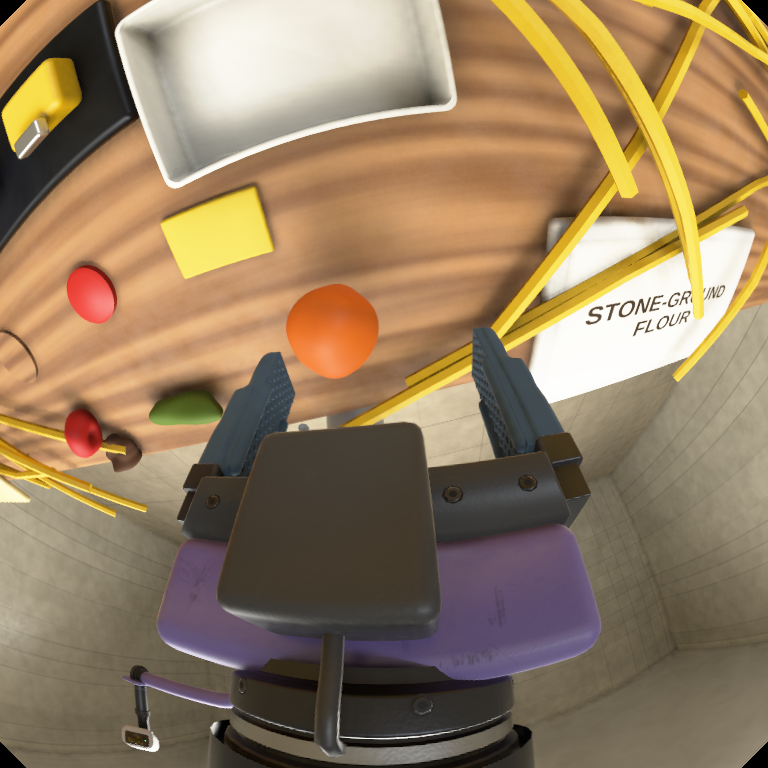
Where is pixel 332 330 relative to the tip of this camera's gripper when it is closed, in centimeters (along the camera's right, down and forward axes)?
(-3.1, -2.5, 4.8)

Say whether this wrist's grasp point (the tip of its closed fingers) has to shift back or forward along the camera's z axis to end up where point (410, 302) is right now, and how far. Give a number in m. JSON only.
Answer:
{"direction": "forward", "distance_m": 0.153}

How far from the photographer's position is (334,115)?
0.171 metres

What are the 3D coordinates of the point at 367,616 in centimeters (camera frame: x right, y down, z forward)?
(-0.2, 2.8, 3.1)

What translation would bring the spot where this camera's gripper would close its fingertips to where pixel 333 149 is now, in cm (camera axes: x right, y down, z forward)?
(-3.6, -16.9, 3.7)

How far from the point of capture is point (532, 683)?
229.6cm

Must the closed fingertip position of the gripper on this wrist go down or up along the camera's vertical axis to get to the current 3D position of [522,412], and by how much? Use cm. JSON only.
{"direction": "down", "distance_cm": 2.0}

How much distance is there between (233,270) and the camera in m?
0.254

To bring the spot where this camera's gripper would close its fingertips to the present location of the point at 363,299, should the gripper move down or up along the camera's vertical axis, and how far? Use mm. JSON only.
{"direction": "up", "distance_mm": 52}

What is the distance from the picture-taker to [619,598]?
2.678 metres

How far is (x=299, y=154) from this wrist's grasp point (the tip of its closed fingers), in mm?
180

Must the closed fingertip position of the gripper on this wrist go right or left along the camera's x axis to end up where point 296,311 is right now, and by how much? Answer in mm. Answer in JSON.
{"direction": "left", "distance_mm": 58}

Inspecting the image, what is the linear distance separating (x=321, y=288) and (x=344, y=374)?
0.067m

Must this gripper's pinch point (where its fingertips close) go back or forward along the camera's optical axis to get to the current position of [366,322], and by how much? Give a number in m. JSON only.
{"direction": "forward", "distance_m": 0.064}

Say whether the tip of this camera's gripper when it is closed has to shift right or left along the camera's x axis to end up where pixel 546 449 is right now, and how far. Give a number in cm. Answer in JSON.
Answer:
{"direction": "right", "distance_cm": 5.0}

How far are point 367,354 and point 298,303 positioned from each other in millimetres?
64

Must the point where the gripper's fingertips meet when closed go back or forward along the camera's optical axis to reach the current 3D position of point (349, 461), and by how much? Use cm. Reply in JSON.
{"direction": "back", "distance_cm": 10.8}

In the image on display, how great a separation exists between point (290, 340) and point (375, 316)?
6.5 cm

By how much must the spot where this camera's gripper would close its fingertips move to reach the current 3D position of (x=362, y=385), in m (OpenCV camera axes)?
(-0.023, 0.013, 0.230)

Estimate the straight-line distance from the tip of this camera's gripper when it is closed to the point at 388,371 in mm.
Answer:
219
